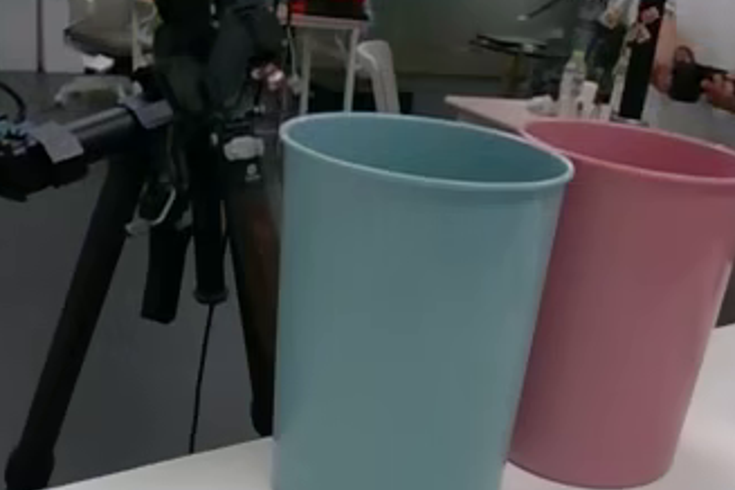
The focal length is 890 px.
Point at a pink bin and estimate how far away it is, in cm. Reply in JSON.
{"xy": [641, 259], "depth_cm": 50.6}
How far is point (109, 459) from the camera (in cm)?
181.5
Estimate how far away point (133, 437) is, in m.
1.891
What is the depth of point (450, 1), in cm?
532.5
